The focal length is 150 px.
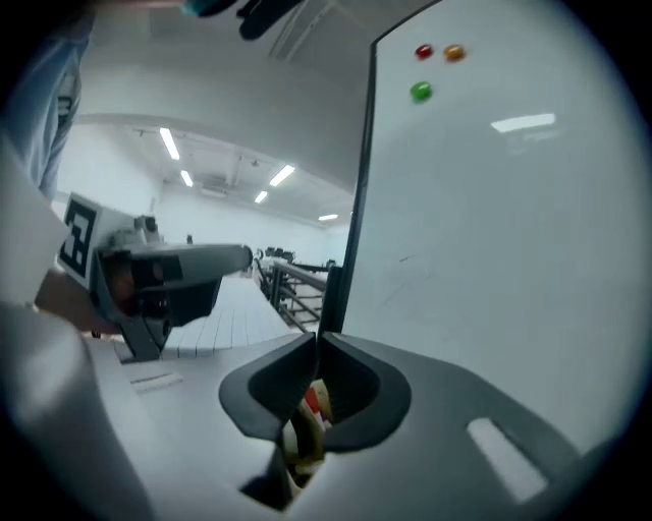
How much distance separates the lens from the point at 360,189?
19.8 centimetres

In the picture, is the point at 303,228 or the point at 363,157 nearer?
the point at 363,157

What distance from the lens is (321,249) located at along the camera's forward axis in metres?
5.527

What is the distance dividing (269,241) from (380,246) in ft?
17.307

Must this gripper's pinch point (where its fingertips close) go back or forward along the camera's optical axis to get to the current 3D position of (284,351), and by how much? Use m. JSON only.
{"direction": "back", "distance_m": 0.030}

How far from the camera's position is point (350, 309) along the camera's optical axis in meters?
0.188

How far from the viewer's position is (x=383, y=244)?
0.159 metres

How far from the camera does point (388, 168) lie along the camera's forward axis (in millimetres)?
159

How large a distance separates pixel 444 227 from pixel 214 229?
5732mm

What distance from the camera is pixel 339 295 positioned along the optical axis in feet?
0.675

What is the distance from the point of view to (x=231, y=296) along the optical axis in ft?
3.607

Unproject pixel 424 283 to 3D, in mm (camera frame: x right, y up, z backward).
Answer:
(84, -21, -117)

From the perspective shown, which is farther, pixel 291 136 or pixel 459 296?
pixel 291 136

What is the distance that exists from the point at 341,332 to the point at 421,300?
0.386 feet

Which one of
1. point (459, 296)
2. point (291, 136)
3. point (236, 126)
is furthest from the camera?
point (291, 136)

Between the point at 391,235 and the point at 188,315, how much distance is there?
0.777ft

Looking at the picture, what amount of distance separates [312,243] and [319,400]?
17.541 ft

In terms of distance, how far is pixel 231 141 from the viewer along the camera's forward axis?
4.179 ft

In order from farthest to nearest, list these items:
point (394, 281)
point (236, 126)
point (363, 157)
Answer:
point (236, 126)
point (363, 157)
point (394, 281)

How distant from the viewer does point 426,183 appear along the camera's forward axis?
12.0 cm

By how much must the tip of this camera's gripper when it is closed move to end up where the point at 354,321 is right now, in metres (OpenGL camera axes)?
(0.042, -0.024, -0.074)

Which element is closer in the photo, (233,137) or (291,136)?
(233,137)

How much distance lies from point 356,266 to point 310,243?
5281 mm

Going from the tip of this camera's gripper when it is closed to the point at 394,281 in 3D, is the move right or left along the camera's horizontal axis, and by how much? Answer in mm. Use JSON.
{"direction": "right", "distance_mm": 75}

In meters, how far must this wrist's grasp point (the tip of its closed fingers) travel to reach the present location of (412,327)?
0.086

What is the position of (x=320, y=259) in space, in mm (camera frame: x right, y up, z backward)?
(-178, -45, -5548)

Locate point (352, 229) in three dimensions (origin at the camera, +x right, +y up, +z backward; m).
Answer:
(0.037, 0.039, -0.201)
